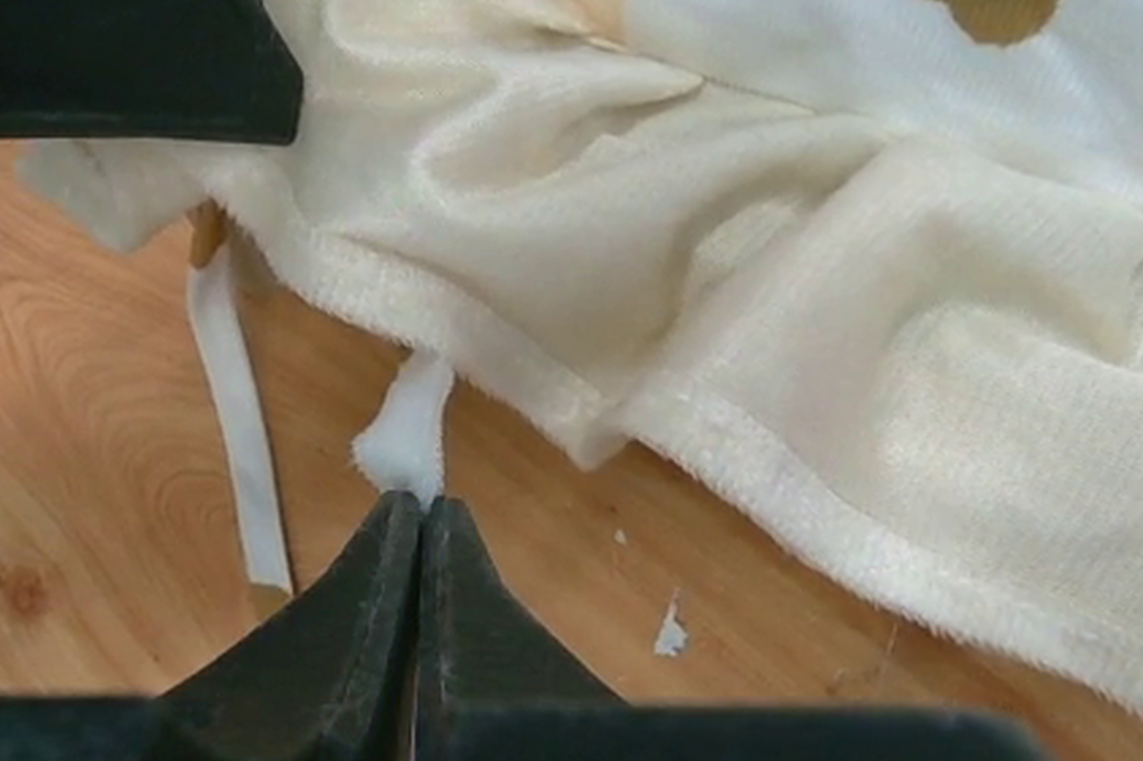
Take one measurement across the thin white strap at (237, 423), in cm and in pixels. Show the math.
Physical span ≈ 9.8 cm
Edge pixels: (207, 265), (270, 592)
Span in pixels = √((270 - 207)² + (592 - 265)²) = 333 px
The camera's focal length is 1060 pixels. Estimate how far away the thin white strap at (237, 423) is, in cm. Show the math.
Distance = focal length · physical span / span in pixels = 1060 · 9.8 / 333 = 31.2 cm
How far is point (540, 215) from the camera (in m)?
0.164
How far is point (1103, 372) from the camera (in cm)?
15.4
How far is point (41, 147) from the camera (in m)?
0.182
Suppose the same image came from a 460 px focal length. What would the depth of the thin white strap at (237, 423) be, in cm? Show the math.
Distance = focal length · physical span / span in pixels = 460 · 9.8 / 333 = 13.5 cm
